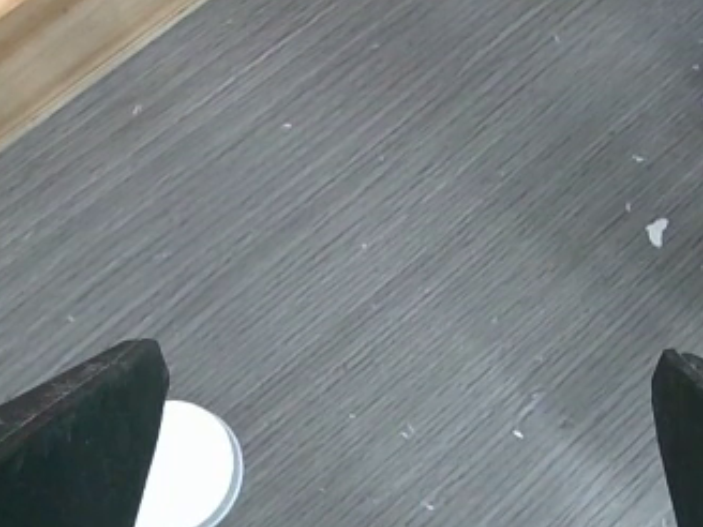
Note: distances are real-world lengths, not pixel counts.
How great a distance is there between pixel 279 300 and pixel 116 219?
0.206ft

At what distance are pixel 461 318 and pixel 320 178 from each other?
68 mm

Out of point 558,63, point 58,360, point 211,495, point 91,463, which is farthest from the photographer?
point 558,63

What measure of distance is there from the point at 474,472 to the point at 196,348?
95 mm

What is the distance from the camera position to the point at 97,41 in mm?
293

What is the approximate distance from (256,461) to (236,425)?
1.3 cm

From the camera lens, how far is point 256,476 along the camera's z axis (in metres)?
0.252

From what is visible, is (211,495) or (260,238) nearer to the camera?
(211,495)

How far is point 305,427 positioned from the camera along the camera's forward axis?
25.7cm

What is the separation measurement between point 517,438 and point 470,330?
0.036 m

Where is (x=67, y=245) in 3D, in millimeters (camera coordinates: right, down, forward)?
(-93, -6, 284)

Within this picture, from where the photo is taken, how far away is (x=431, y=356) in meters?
0.262

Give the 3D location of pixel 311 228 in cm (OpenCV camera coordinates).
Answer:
(-1.3, -1.2, 28.0)

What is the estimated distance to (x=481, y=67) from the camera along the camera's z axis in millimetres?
298

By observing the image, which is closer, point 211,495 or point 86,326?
point 211,495

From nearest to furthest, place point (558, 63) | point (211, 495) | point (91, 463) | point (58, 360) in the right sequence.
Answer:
point (91, 463)
point (211, 495)
point (58, 360)
point (558, 63)

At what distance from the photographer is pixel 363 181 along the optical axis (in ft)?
0.935

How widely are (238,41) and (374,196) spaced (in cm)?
8.0

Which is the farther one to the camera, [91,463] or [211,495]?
[211,495]

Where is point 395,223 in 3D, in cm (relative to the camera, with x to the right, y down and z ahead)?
(1.5, -1.3, 27.9)

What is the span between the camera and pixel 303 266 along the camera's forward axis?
276 millimetres

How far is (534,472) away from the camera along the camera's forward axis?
0.247m

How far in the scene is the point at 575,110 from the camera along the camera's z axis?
0.950 ft
